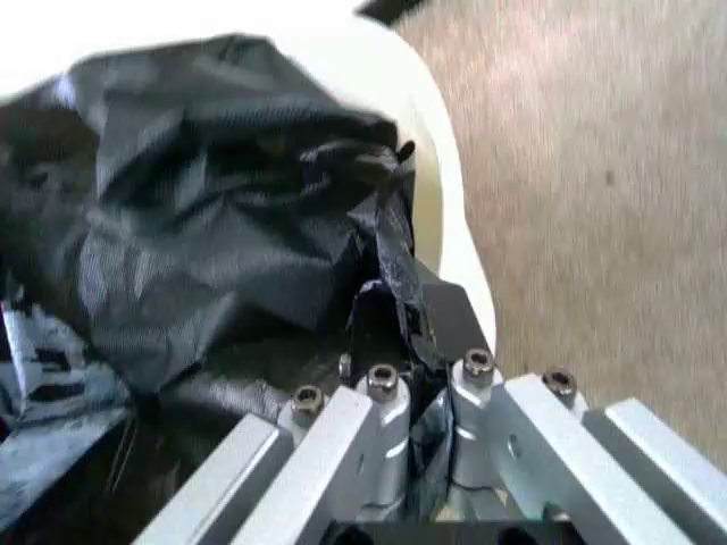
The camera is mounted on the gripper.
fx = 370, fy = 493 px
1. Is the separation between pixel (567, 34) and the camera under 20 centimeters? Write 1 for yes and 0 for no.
0
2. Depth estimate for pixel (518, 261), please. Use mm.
407 millimeters
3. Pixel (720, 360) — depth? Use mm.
312 millimeters
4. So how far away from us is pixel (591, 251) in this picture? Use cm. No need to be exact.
38 centimeters
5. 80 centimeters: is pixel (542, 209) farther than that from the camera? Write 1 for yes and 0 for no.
0
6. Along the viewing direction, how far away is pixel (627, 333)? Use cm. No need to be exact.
35 centimeters
